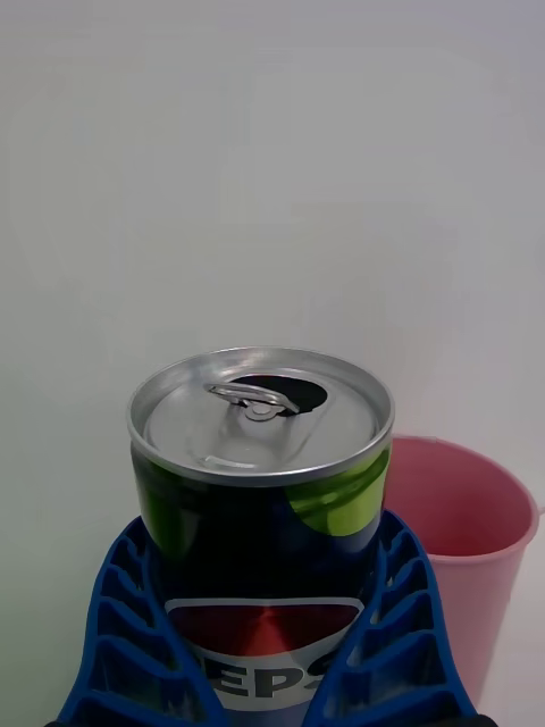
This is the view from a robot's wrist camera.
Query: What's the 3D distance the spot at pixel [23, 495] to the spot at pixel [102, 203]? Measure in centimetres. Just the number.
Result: 19.0
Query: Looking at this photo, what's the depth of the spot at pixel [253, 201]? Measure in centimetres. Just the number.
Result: 29.8
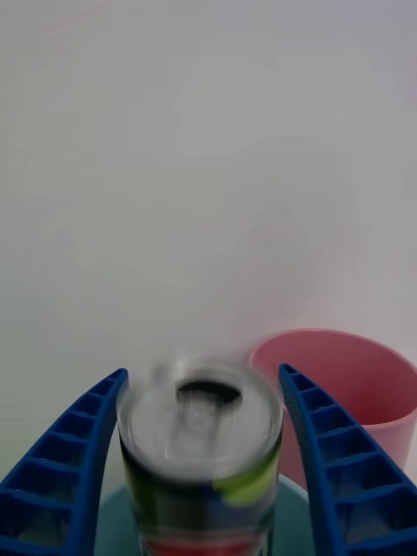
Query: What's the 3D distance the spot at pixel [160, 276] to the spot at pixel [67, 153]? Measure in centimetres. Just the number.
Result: 12.5
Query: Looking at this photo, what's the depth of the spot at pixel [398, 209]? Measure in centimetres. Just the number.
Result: 43.5
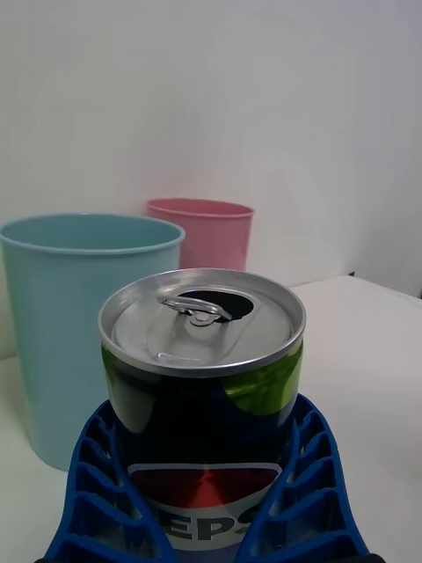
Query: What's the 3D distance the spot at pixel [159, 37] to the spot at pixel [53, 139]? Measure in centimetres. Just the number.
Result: 20.7
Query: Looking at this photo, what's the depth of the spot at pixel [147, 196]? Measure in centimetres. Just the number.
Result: 54.3
